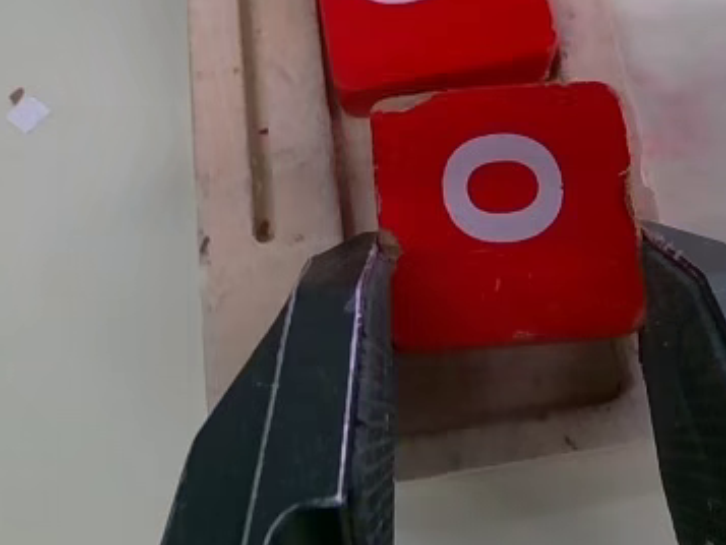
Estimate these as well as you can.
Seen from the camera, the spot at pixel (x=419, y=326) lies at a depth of 9.5 centimeters.
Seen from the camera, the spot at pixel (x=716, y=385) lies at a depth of 6.7 centimeters.
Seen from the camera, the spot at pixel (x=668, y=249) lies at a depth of 8.8 centimeters.
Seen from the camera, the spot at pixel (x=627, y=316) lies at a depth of 9.2 centimeters.
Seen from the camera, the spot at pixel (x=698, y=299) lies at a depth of 7.4 centimeters.
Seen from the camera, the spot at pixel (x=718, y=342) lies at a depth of 6.9 centimeters.
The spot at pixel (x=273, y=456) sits 6.4 centimeters from the camera.
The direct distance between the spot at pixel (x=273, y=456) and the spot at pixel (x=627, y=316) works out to 4.8 centimeters.
